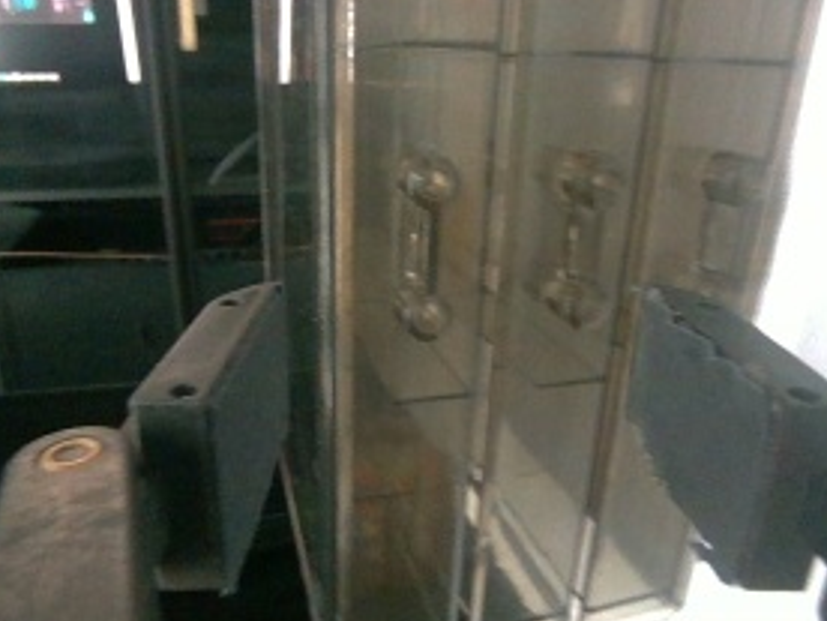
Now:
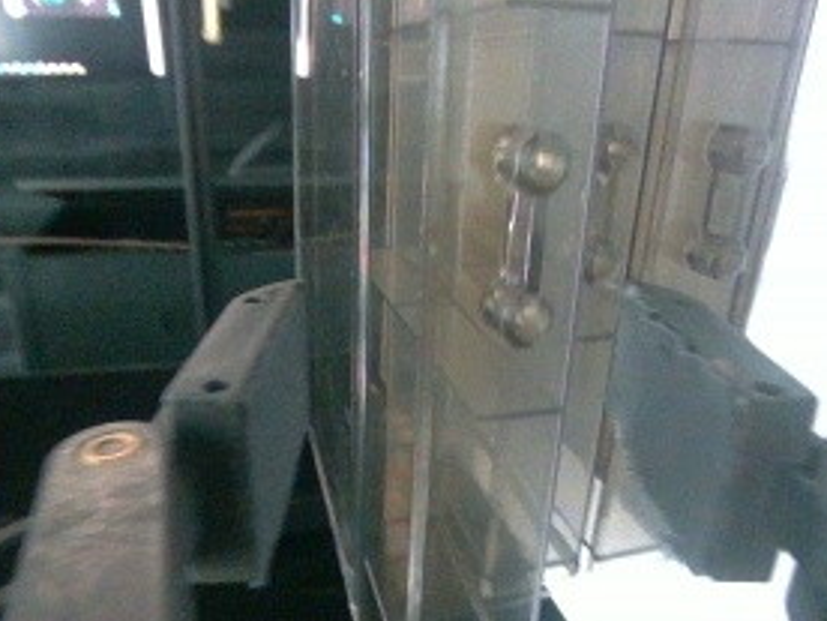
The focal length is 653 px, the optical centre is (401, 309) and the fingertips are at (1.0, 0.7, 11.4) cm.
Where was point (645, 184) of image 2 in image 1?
[635, 216]
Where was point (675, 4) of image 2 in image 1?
[664, 21]
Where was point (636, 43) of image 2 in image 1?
[620, 64]
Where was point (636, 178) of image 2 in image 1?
[625, 210]
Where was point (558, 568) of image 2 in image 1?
out of view
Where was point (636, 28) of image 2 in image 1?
[621, 48]
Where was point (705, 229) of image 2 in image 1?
[700, 264]
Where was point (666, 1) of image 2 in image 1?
[655, 18]
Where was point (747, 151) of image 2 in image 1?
[744, 181]
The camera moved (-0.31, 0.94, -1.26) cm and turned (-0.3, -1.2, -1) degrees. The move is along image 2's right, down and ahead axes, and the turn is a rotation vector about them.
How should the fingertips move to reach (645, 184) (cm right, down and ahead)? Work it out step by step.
Match in image 1: (635, 216)
Lens distortion: small
Without the rotation = (635, 216) rotated by (0.3, 1.2, 1) degrees = (652, 216)
Shift in y = 216 - 184 = 32 px
Pixels from centre = 216 - 309 = -93 px
Depth = (focal length * move down - pixels from centre * move ahead) / shift = (653 * 0.94 - (-93) * (-1.26)) / 32 = (613.82 - 117.18) / 32 = 496.64 / 32 = 15.5 cm
Right of the camera = (x - centre x) * depth / focal length = (645 - 401) * 15.5 / 653 = 5.8 cm
Down from the camera = (y - centre y) * depth / focal length = (184 - 309) * 15.5 / 653 = -3.0 cm
From the fingertips = (right, down, depth) - fingertips = (5.8, -3.0, 15.5) - (1.0, 0.7, 11.4) = (4.8, -3.7, 4.1) cm
Is that point where the fingertips would close? no
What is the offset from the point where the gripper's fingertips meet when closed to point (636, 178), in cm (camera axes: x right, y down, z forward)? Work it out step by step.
Match in image 1: (625, 210)
Lens distortion: small
Without the rotation = (625, 210) rotated by (0.3, 1.2, 1) degrees = (642, 210)
Shift in y = 210 - 178 = 32 px
Pixels from centre = 210 - 309 = -99 px
Depth = (focal length * move down - pixels from centre * move ahead) / shift = (653 * 0.94 - (-99) * (-1.26)) / 32 = (613.82 - 124.74) / 32 = 489.08 / 32 = 15.3 cm
Right of the camera = (x - centre x) * depth / focal length = (636 - 401) * 15.3 / 653 = 5.5 cm
Down from the camera = (y - centre y) * depth / focal length = (178 - 309) * 15.3 / 653 = -3.1 cm
From the fingertips = (right, down, depth) - fingertips = (5.5, -3.1, 15.3) - (1.0, 0.7, 11.4) = (4.5, -3.8, 3.9) cm
Is that point where the fingertips would close? no
